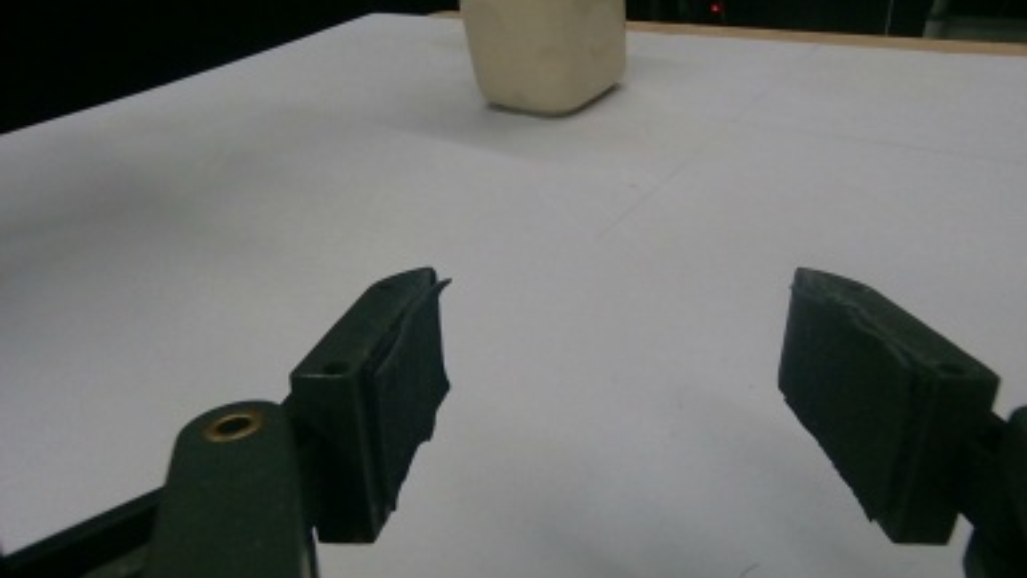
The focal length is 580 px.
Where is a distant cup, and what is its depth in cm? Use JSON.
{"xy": [544, 38], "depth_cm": 31.8}
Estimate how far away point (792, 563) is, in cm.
13.0
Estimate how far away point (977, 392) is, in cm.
6.9
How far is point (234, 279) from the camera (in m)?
0.25
